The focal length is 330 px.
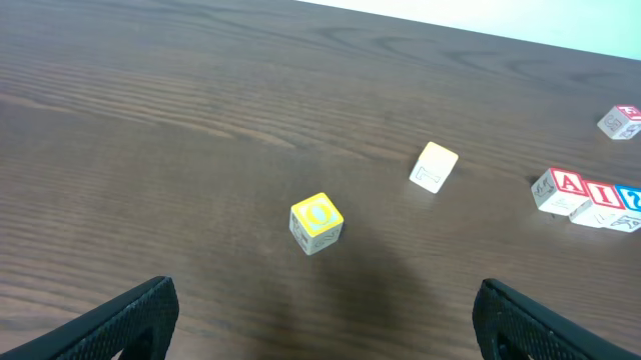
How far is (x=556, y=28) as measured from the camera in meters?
0.558

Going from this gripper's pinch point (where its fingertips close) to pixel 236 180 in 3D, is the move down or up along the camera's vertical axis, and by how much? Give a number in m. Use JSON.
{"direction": "up", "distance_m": 0.034}

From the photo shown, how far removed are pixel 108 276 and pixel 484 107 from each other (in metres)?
0.432

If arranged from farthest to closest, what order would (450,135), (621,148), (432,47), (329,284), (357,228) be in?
(432,47) → (621,148) → (450,135) → (357,228) → (329,284)

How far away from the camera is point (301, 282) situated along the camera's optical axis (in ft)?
0.777

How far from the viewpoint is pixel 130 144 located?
29.8 centimetres

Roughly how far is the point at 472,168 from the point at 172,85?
0.337 metres

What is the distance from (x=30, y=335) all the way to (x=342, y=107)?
0.320 metres

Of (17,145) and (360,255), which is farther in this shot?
(17,145)

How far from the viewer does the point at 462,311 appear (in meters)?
0.239

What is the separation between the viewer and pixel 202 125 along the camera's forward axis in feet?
1.070

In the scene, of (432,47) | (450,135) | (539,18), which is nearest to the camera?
(450,135)

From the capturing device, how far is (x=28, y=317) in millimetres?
199

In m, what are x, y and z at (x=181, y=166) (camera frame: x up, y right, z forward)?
(0.012, -0.126, 0.289)

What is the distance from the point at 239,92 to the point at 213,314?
243mm

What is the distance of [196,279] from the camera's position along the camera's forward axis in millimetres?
228

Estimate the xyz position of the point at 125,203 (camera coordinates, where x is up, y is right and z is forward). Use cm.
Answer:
(-1.9, -15.8, 25.8)

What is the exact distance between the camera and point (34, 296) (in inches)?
8.15

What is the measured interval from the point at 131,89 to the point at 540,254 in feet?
1.420

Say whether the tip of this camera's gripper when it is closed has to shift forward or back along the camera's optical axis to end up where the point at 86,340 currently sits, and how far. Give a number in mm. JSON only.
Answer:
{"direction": "back", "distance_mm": 34}

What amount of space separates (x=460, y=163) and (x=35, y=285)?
1.203 ft

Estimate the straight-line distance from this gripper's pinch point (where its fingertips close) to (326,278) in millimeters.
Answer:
151

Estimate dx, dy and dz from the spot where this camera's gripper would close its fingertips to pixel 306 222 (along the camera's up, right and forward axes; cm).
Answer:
(0.3, -1.1, 14.1)

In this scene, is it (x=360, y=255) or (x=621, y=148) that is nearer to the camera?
(x=360, y=255)

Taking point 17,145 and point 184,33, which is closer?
point 17,145

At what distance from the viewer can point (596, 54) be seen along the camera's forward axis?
0.567 metres

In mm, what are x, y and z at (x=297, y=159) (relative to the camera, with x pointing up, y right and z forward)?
(20, -24, 313)
